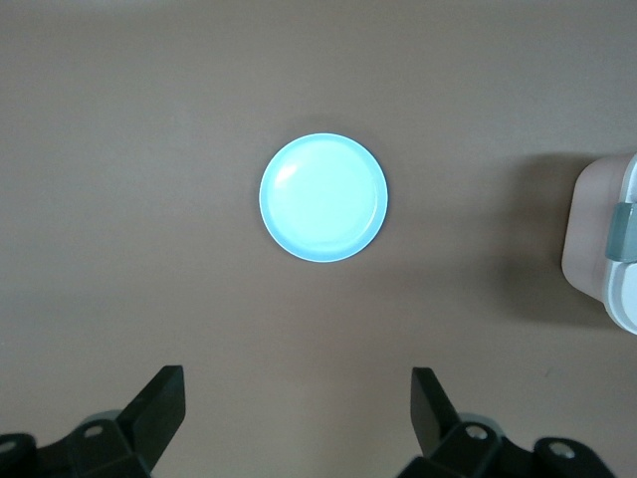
- the blue plate distance to camera (mm): 572
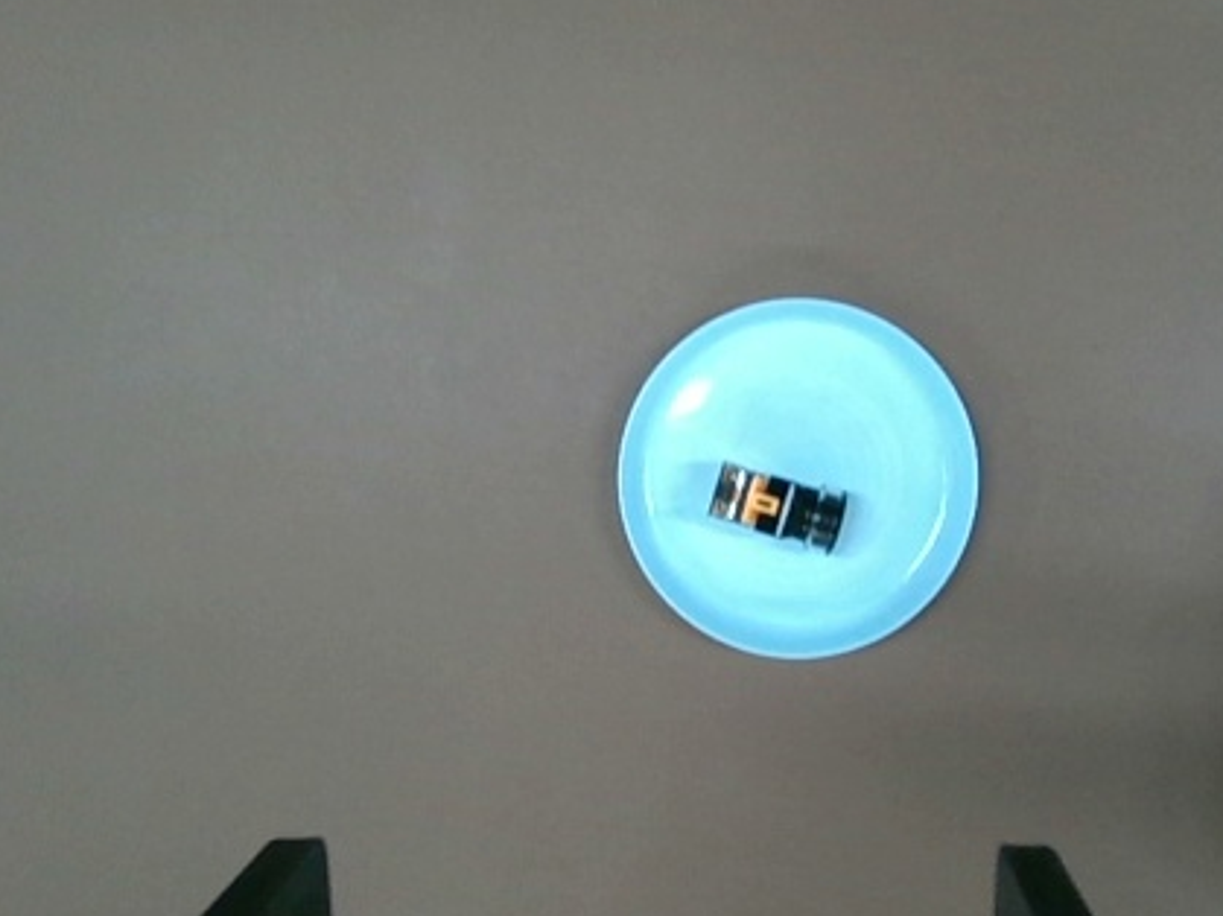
- the blue plate distance to camera (mm): 599
